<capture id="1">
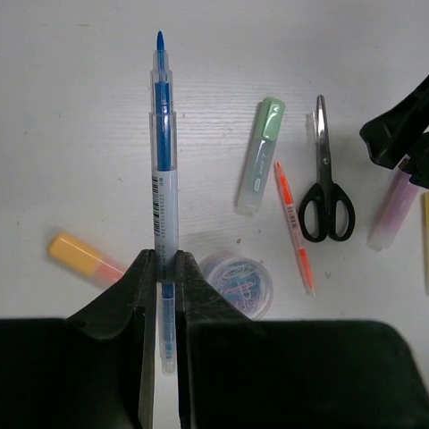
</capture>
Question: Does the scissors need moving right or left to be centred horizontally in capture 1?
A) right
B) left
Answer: B

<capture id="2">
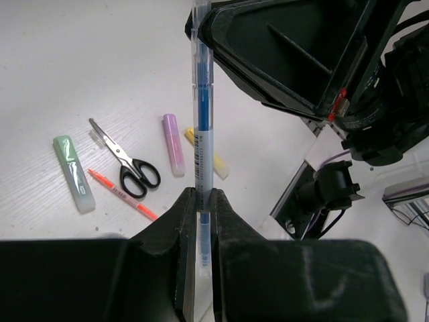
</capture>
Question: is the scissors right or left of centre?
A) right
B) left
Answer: B

